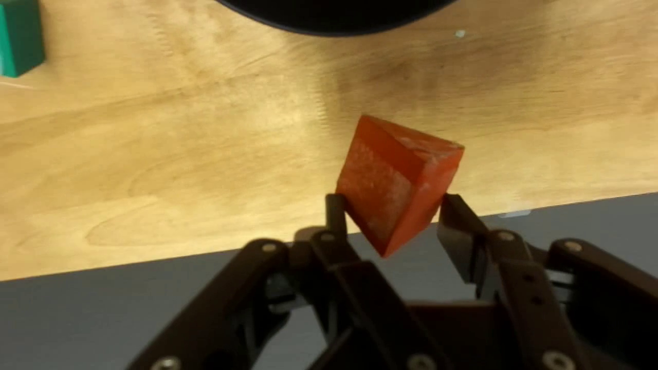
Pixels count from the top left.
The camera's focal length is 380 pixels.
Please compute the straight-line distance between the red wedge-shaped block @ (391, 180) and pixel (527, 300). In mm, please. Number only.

62

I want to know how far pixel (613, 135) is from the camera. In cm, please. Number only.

25.4

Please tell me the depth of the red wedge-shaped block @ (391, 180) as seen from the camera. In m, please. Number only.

0.137

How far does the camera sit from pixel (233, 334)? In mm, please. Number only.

86

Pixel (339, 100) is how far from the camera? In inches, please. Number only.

9.5

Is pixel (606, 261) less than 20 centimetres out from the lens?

Yes

